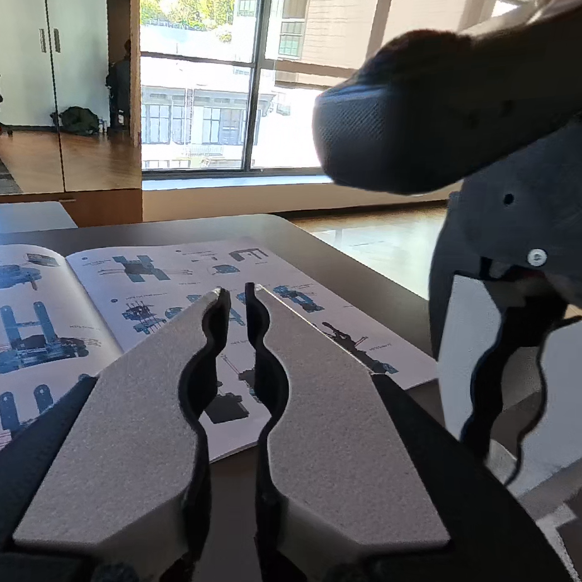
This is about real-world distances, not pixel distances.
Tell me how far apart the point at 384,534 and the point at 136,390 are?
0.053m

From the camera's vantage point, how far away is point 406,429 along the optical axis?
0.083m

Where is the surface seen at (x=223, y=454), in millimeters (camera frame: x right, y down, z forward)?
(-37, 87, 227)

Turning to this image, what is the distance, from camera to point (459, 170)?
0.340 feet

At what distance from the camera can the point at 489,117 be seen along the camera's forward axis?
0.101 m

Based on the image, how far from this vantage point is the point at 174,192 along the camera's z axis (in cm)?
341.0

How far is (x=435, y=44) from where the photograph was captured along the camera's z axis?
0.322 ft

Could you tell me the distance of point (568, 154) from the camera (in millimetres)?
150

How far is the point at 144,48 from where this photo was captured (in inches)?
124.47

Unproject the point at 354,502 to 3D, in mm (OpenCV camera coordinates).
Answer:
(9, 33, 68)

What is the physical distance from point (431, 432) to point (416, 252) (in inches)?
154.14

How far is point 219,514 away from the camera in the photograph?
197mm

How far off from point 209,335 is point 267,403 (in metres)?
0.022

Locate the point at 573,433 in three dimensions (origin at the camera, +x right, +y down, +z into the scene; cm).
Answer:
(9.2, 4.9, 15.7)

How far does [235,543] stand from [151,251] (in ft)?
1.082

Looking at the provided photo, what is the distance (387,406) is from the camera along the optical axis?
0.289 feet

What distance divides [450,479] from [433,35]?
0.085m
